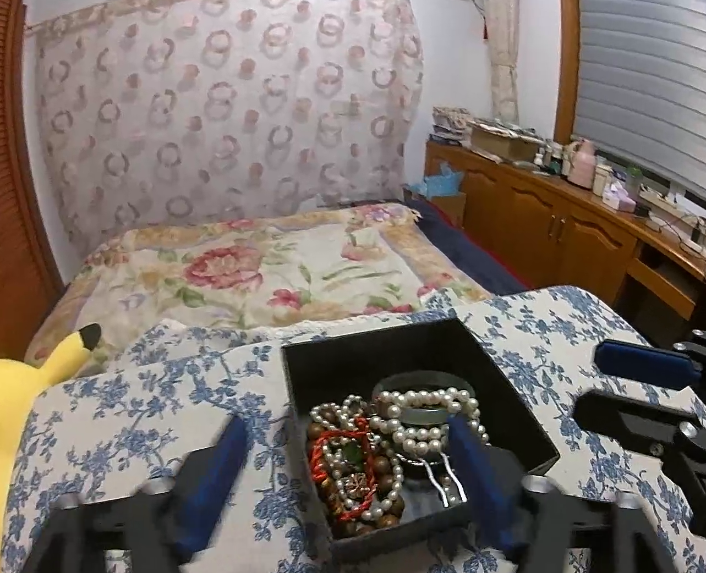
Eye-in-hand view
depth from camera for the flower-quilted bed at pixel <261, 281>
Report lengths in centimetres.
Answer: 93.6 centimetres
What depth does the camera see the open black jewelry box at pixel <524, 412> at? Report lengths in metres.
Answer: 0.168 metres
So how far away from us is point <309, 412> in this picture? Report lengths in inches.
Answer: 8.9 inches
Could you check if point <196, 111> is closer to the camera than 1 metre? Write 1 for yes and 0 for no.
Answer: 0
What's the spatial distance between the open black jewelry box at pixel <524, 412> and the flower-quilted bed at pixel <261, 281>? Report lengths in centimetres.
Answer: 85.2 centimetres
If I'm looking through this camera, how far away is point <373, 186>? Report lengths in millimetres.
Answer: 2139 millimetres
